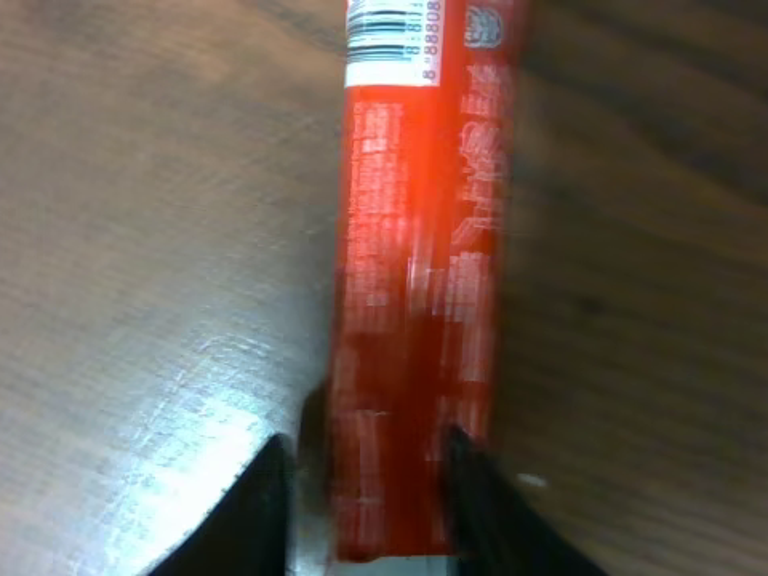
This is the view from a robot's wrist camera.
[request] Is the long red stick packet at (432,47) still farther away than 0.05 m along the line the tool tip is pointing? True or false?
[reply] False
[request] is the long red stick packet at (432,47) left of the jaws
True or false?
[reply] False
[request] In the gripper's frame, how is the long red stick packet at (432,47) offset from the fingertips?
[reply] 0.013 m to the right, 0.071 m up and 0.026 m forward
